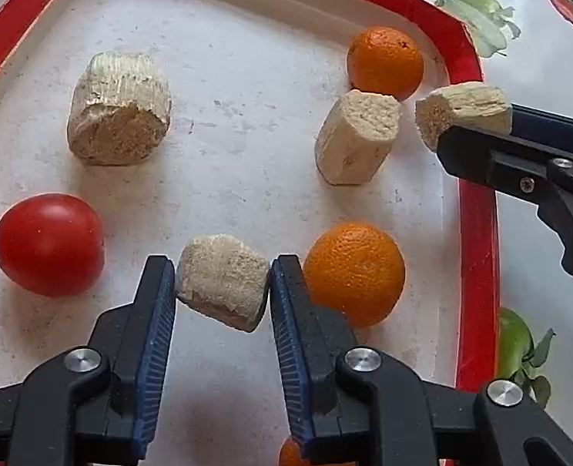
Q1. Distance of the surface at (181, 39) from the lens, in cm?
A1. Around 19.7cm.

Q2. Roughly how far is the surface at (180, 191) from the surface at (181, 39) in the actual scene, in cm?
A2. ~7.8cm

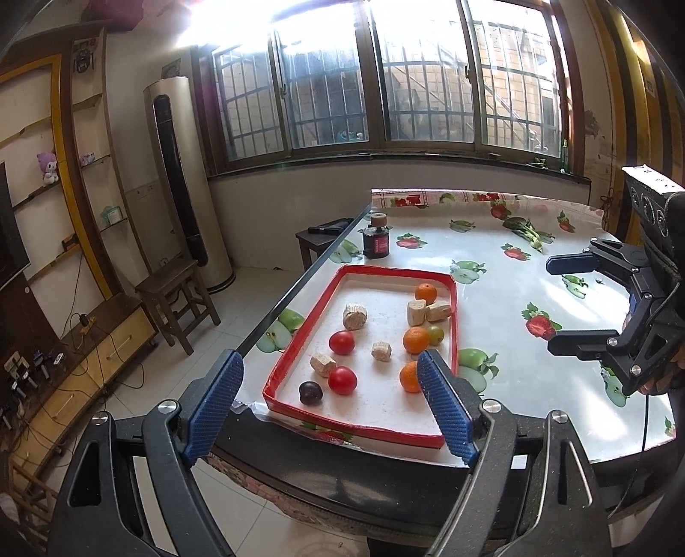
Q3. Distance of the surface at (341, 430) from the lens, in cm?
A3. Around 23.8cm.

Q4. Roughly how far is the surface at (219, 266) from the surface at (514, 308) in the actual scene, in cm?
A4. ~205.1cm

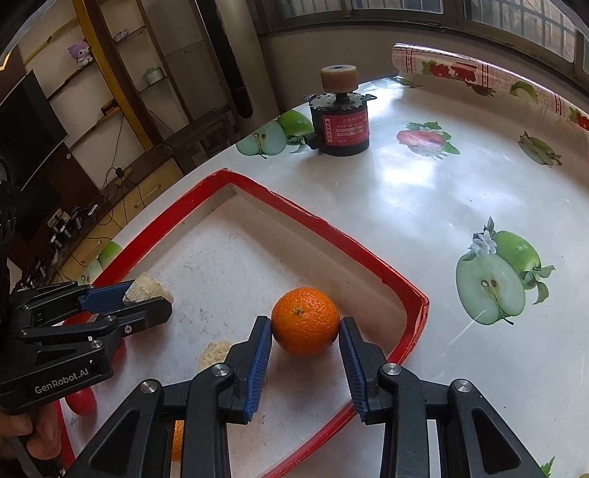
Q5. Distance of the surface at (450, 132) from the lens, in cm?
A5. Around 24.0cm.

Q6. Roughly how far is the surface at (146, 319) from the surface at (450, 132) in the actual scene, in cm?
A6. ~35.9cm

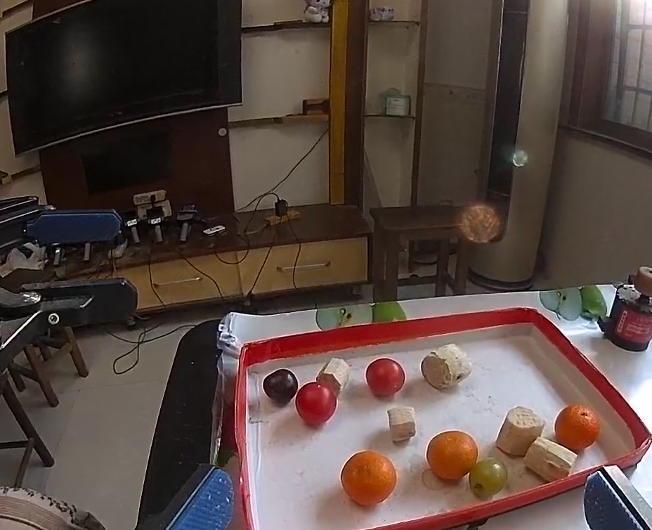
Q7. Distance of the surface at (445, 197) from the lens, in cm?
A7. Around 220.7cm.

Q8. Roughly how far is the surface at (478, 275) from the surface at (474, 170) in the actual scene, in cm?
A8. ~56.8cm

